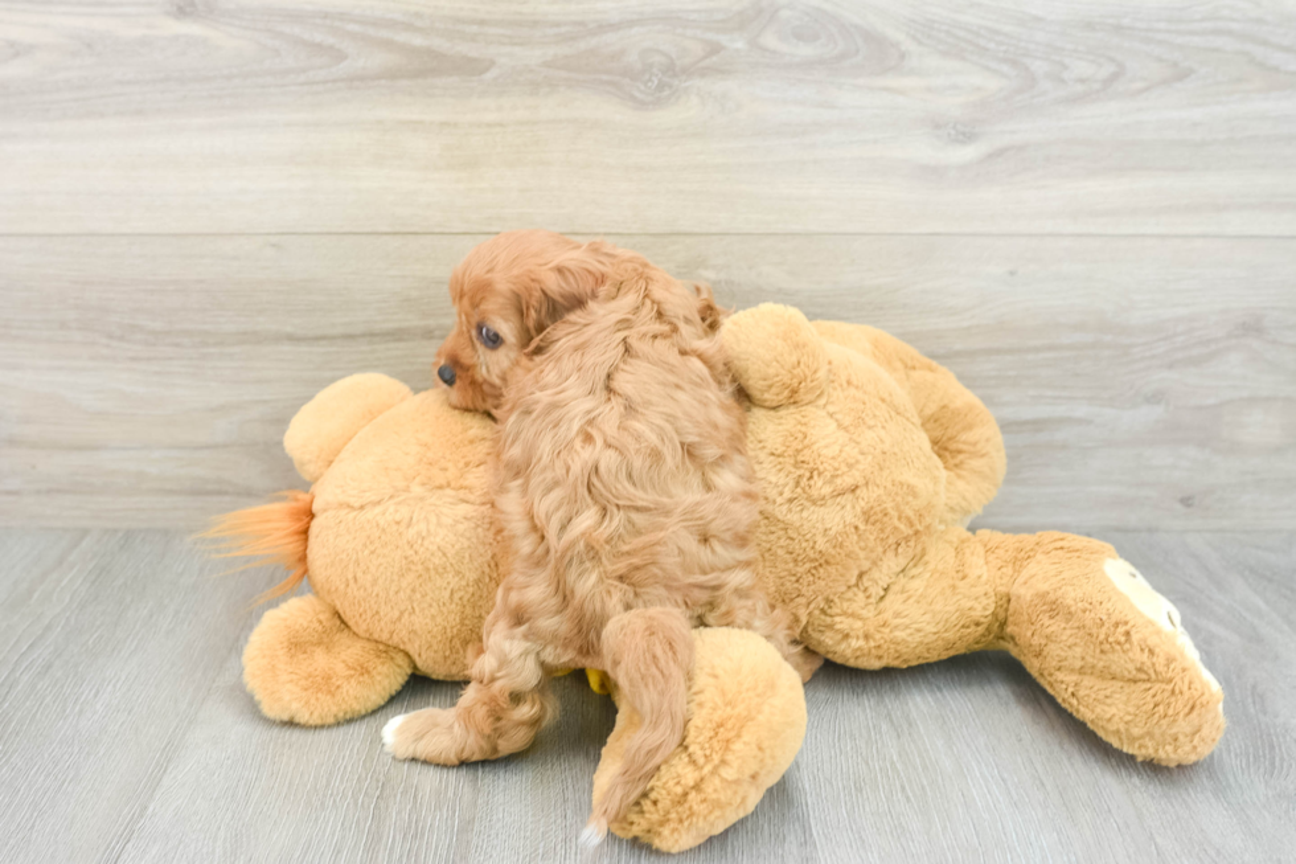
camera-to-apricot puppy distance (centimetres)	55.3
the spot at pixel (x=906, y=519) depth (centimetres)	63.5
the large teddy bear distance to camera (centimetres)	62.3
